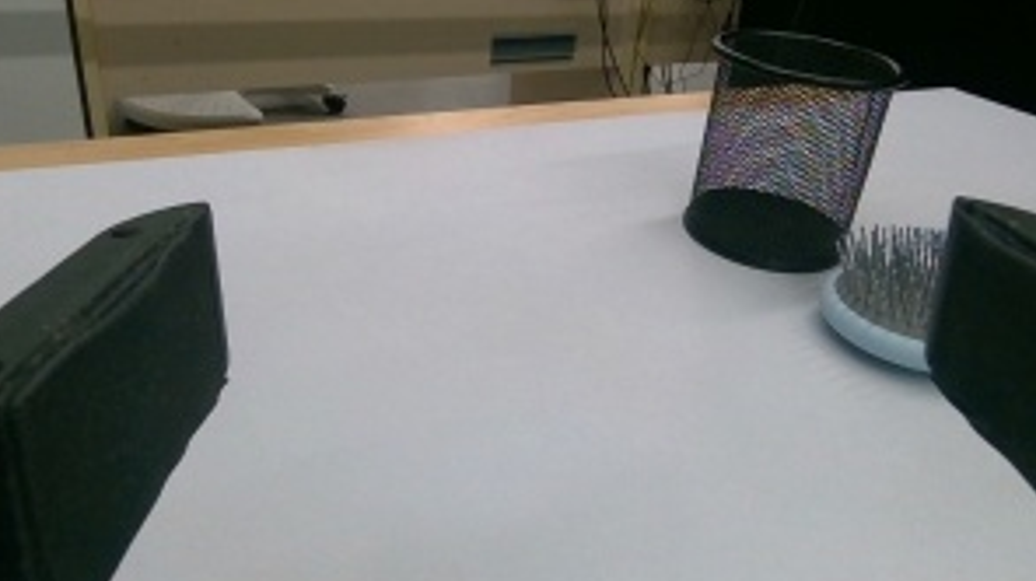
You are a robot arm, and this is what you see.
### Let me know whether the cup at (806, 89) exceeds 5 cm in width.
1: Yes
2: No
1

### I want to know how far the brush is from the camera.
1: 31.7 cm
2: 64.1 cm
1

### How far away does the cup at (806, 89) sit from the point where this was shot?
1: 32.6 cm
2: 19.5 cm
1

